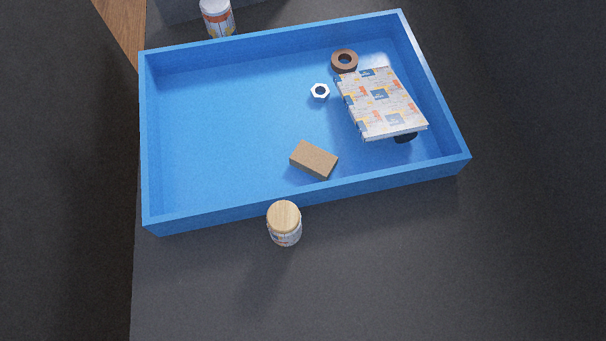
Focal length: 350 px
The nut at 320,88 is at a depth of 786mm.
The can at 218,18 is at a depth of 755mm.
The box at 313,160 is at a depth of 687mm.
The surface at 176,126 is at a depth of 758mm.
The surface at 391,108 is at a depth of 693mm.
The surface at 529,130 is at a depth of 709mm.
